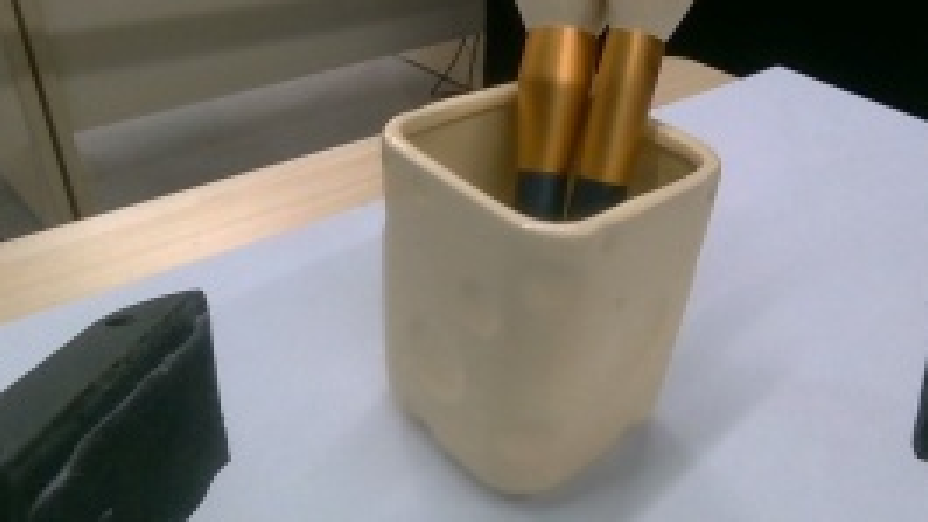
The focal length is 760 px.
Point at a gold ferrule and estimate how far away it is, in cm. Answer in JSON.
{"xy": [555, 78], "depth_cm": 23.7}
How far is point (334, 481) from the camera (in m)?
0.251
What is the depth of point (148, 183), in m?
1.591
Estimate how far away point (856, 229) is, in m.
0.413
